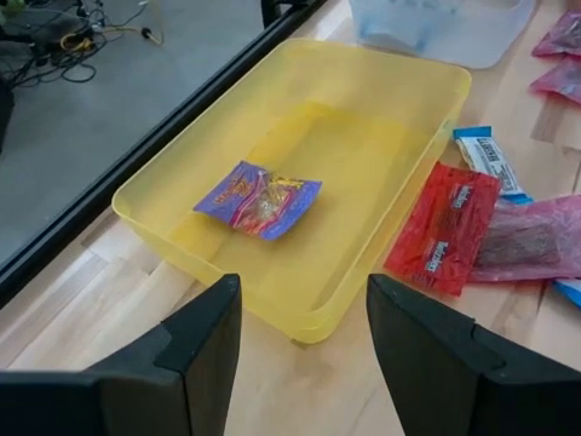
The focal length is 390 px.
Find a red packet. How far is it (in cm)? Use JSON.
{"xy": [431, 256], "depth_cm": 27.9}
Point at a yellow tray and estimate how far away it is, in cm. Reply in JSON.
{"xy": [337, 115], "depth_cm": 40.9}
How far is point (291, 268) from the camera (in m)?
0.31
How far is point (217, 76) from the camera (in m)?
0.47
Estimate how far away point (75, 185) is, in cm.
170.8
